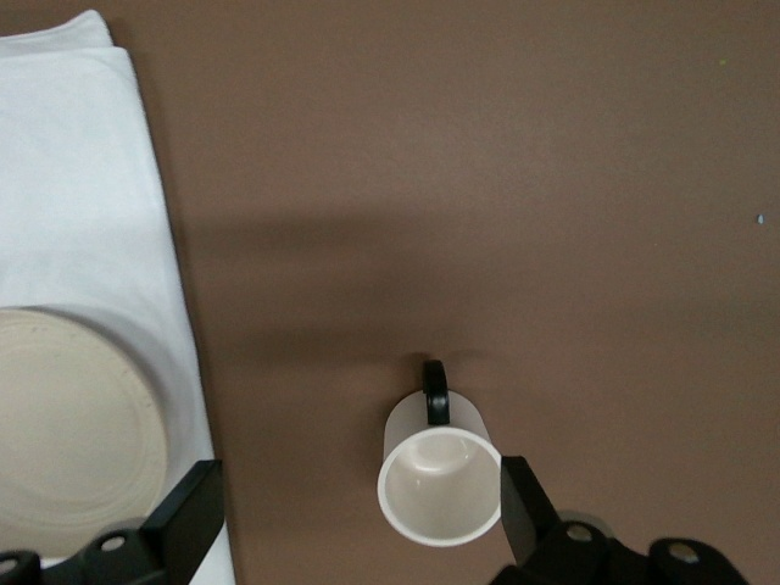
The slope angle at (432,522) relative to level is 88°.
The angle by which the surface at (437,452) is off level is 6°.
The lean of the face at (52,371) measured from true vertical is 89°.
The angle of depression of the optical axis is 78°.
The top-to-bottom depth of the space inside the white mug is 3.0 in.
